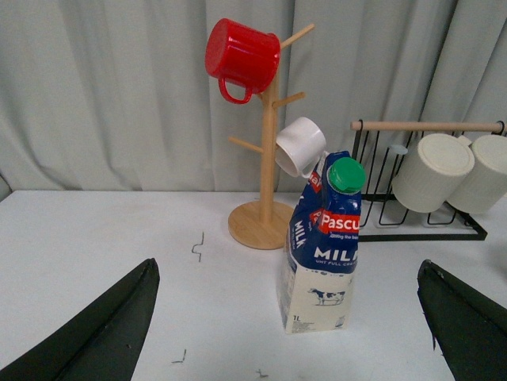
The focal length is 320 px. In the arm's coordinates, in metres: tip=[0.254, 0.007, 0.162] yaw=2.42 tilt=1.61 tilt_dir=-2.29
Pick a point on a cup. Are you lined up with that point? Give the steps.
Cup: at (302, 140)
Spot straight below the gripper: below the image
Error right in the image ≈ 0.067 m
Error up in the image ≈ 0.368 m
Image right, in the arm's axes = (cos(yaw), sin(yaw)) = (cos(2.42), sin(2.42)) = (-0.751, 0.661)
Image up, in the arm's axes = (-sin(yaw), cos(yaw)) = (-0.661, -0.751)
Move = error right · image right + error up · image up = 0.067 · (-0.751, 0.661) + 0.368 · (-0.661, -0.751) = (-0.294, -0.232) m
New position = tip + move = (0.254, 0.007) + (-0.294, -0.232) = (-0.040, -0.225) m
Distance to move = √((-0.294)² + (-0.232)²) = 0.375 m
Lined up (within 0.02 m)? 0.375 ≥ 0.02, so no
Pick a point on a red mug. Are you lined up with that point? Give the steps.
Red mug: at (242, 53)
Spot straight below the gripper: below the image
Error right in the image ≈ -0.022 m
Error up in the image ≈ 0.305 m
Image right, in the arm's axes = (cos(yaw), sin(yaw)) = (cos(2.42), sin(2.42)) = (-0.751, 0.661)
Image up, in the arm's axes = (-sin(yaw), cos(yaw)) = (-0.661, -0.751)
Move = error right · image right + error up · image up = -0.022 · (-0.751, 0.661) + 0.305 · (-0.661, -0.751) = (-0.185, -0.244) m
New position = tip + move = (0.254, 0.007) + (-0.185, -0.244) = (0.069, -0.237) m
Distance to move = √((-0.185)² + (-0.244)²) = 0.306 m
Lined up (within 0.02 m)? 0.306 ≥ 0.02, so no
